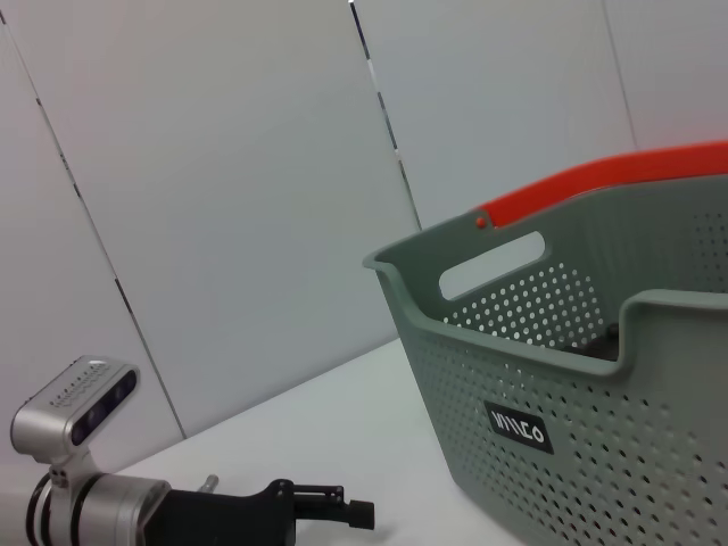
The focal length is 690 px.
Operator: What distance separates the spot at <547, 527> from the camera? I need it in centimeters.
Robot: 40.8 cm
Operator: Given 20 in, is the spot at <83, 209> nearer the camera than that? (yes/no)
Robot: No
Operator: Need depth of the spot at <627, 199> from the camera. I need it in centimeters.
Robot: 58.9 cm
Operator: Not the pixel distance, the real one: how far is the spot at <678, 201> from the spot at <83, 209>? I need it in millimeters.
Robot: 626 mm
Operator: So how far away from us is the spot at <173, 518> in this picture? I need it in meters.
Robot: 0.440 m
